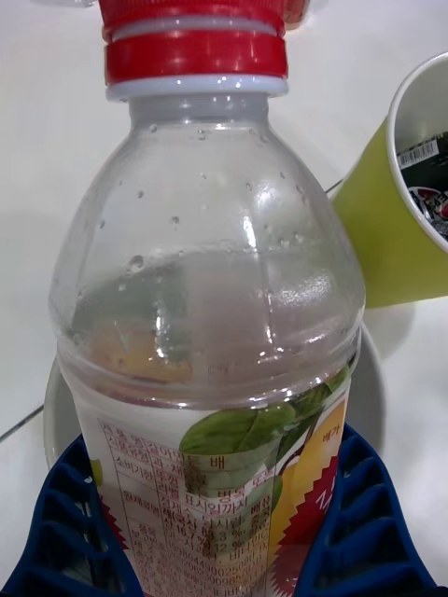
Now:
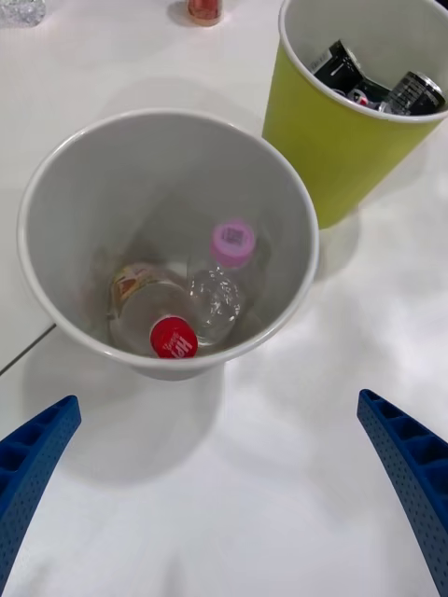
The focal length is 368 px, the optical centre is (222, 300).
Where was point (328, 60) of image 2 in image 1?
[432, 155]
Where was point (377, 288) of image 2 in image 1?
[417, 384]
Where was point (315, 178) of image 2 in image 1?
[383, 281]
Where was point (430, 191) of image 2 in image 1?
out of view
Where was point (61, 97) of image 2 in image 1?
[109, 104]
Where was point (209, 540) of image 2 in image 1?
out of view
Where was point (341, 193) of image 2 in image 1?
[406, 296]
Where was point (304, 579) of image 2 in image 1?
out of view
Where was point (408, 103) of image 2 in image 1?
out of view
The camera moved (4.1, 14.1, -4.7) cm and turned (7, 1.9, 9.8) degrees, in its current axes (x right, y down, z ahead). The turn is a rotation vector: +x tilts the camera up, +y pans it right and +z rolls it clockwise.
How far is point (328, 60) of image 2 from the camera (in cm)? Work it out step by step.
Same point in image 1: (432, 155)
Lens distortion: small
Without the rotation = (432, 155) rotated by (-7, -1.9, -9.8) degrees = (385, 176)
Disparity in y = 176 - 60 = 116 px
Pixels from centre = 176 - 300 = -124 px
Depth = (focal length · move down - pixels from centre · move ahead) / disparity = (368 · 14.1 - (-124) · (-4.7)) / 116 = (5188.8 - 582.8) / 116 = 4606 / 116 = 39.7 cm
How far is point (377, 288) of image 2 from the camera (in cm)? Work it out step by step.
Same point in image 1: (417, 384)
Lens distortion: small
Without the rotation = (417, 384) rotated by (-7, -1.9, -9.8) degrees = (423, 396)
Disparity in y = 396 - 288 = 108 px
Pixels from centre = 396 - 300 = 96 px
Depth = (focal length · move down - pixels from centre · move ahead) / disparity = (368 · 14.1 - 96 · (-4.7)) / 108 = (5188.8 - (-451.2)) / 108 = 5640 / 108 = 52.2 cm
